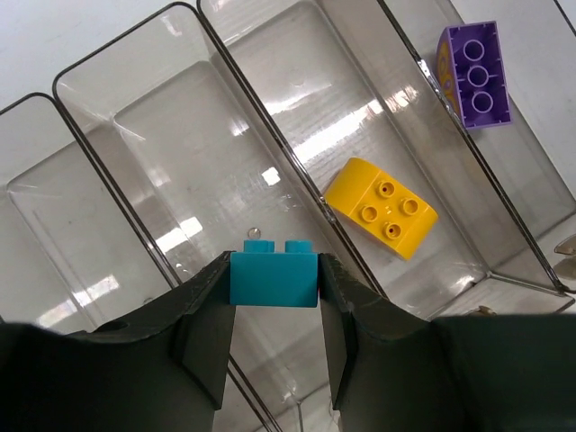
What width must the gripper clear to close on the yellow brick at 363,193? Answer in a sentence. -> I'd put it at 1.2 in.
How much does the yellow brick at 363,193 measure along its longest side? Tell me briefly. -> 2.3 in.
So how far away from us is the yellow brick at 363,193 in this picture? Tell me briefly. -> Approximately 7.5 in.
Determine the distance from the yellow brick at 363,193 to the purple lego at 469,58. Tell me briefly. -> Best guess: 4.6 in.
